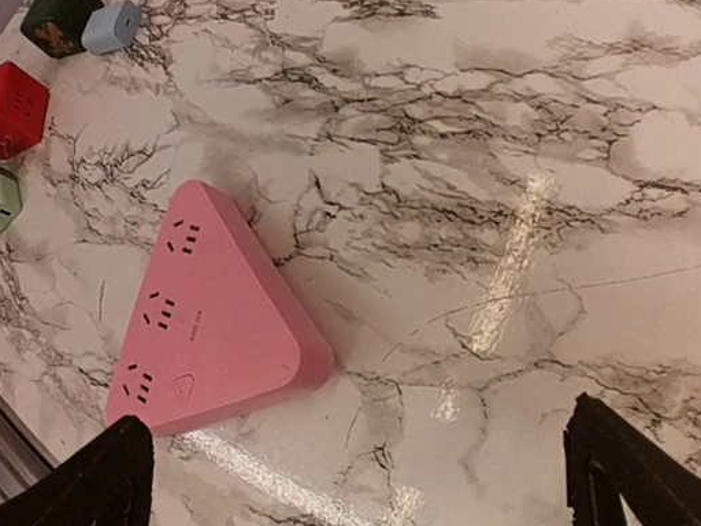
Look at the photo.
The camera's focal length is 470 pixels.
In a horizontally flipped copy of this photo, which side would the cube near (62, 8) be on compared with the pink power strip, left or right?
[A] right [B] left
A
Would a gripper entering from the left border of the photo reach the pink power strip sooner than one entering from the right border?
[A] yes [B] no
A
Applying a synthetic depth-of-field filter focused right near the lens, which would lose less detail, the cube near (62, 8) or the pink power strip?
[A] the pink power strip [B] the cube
A
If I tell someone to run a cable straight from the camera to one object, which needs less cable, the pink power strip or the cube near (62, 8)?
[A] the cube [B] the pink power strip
B
